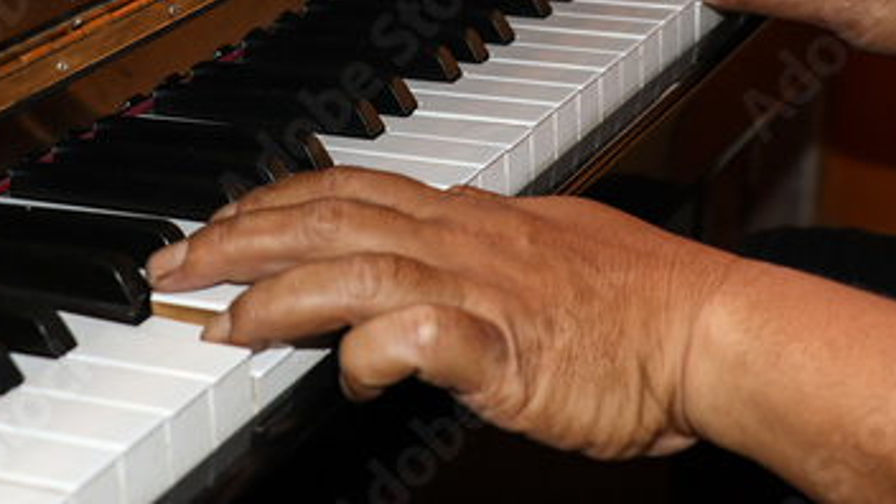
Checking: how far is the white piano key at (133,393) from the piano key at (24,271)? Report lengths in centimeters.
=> 7.5
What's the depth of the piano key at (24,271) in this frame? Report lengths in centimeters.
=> 68.5
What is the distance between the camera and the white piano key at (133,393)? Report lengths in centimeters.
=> 62.8
